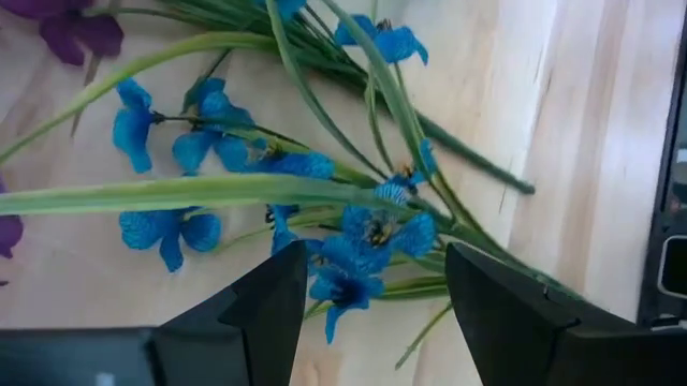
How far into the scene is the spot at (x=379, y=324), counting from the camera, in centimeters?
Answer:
roughly 20 centimeters
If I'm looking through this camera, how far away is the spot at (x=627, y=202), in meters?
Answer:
roughly 0.30 meters
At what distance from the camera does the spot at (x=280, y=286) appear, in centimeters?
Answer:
roughly 8 centimeters
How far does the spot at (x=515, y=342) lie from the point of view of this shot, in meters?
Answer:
roughly 0.07 meters
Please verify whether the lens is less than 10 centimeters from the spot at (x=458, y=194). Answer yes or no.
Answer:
no
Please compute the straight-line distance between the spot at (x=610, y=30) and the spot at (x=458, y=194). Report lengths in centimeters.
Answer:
roughly 23 centimeters
